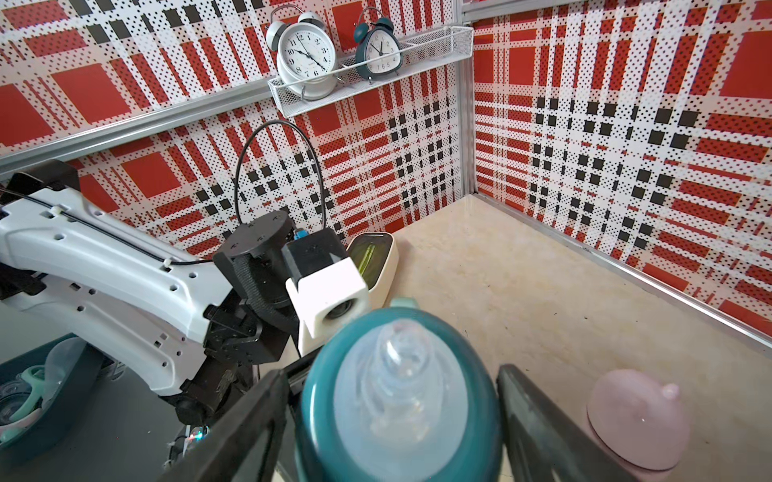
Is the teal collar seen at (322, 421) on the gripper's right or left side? left
